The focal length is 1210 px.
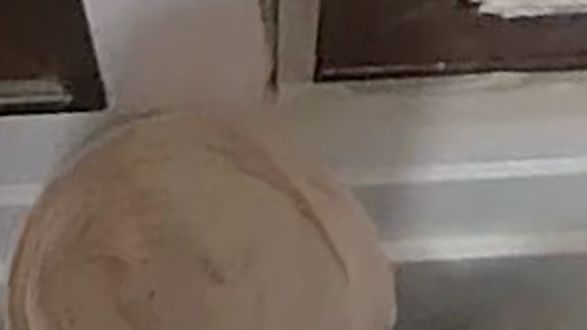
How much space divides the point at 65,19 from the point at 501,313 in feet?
1.802

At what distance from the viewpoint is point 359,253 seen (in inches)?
26.97

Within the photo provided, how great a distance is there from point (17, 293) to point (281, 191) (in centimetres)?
16.3

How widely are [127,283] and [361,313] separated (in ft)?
0.432

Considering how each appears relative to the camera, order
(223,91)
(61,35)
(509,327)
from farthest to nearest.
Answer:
(509,327) → (223,91) → (61,35)

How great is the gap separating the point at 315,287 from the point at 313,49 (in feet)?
0.451

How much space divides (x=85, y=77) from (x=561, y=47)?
25.7 cm

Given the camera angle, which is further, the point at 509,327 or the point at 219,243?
the point at 509,327

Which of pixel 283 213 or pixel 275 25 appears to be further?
pixel 283 213

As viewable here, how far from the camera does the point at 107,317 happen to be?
0.649m

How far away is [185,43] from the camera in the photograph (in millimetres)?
641

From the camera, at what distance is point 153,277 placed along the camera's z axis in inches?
26.13

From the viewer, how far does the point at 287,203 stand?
696mm

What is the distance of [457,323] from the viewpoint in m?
1.024

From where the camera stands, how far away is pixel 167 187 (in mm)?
688

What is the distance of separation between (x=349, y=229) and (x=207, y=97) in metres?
0.110

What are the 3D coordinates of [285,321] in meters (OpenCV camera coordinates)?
(-0.005, 0.087, 0.671)

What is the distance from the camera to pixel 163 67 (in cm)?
65.8

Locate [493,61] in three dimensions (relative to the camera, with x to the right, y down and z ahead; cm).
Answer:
(10.9, -5.6, 66.1)

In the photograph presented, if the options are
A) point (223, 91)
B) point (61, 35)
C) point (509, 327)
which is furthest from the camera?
point (509, 327)

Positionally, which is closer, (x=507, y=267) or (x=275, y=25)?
(x=275, y=25)

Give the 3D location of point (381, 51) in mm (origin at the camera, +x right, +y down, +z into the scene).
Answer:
(47, -61, 648)

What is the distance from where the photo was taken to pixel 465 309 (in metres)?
1.024
